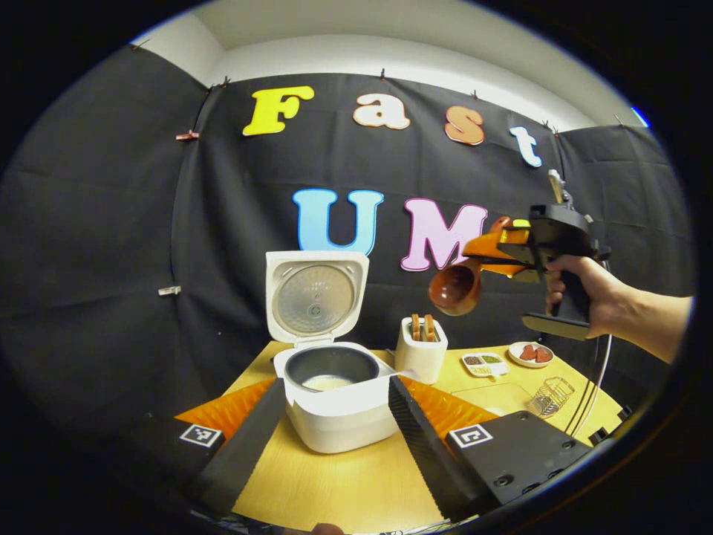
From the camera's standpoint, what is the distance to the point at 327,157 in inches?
31.73

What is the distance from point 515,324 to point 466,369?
46.7 cm

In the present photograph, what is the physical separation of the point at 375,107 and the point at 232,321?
118.0 centimetres

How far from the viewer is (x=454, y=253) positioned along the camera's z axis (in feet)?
2.836

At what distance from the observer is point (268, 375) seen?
600 millimetres

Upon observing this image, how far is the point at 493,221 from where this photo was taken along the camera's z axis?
0.845 metres

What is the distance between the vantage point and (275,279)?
1.529 feet

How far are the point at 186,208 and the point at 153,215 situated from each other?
0.157 meters

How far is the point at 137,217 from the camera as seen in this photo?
0.550 m

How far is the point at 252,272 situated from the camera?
837 millimetres

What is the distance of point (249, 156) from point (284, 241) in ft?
1.404

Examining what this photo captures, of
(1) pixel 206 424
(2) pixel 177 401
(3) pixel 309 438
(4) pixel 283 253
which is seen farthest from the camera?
(2) pixel 177 401

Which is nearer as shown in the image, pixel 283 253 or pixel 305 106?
pixel 283 253

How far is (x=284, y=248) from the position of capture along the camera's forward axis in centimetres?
84.5

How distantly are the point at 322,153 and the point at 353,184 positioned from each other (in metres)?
0.188

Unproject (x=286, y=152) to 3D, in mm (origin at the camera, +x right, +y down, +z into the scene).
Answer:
(-260, -507, 793)

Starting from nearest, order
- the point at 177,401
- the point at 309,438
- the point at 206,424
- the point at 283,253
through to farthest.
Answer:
the point at 206,424 < the point at 309,438 < the point at 283,253 < the point at 177,401

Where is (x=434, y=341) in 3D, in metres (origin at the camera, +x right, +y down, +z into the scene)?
(0.227, 0.237, 0.628)

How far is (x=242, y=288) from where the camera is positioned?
85.0cm

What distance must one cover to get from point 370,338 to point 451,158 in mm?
887

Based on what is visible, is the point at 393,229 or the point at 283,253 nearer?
the point at 283,253

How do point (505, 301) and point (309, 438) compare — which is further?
point (505, 301)

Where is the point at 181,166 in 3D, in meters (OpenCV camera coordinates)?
(-0.726, -0.498, 0.721)
